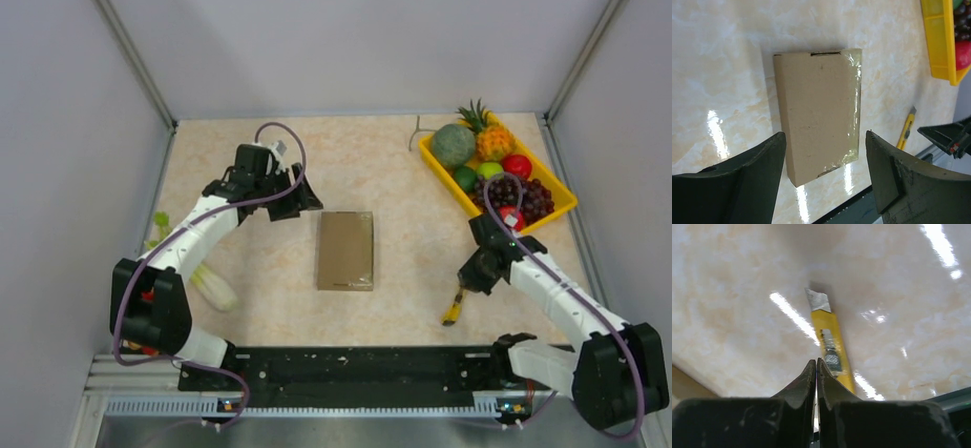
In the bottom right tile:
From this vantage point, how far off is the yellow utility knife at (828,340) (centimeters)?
17.0 centimeters
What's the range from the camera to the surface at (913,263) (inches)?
5.1 inches
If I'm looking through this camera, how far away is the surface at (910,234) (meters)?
0.119 meters
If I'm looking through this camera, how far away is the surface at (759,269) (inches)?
6.0 inches
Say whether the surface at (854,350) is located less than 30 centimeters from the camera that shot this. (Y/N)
Y
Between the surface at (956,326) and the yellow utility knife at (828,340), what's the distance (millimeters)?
107 millimeters
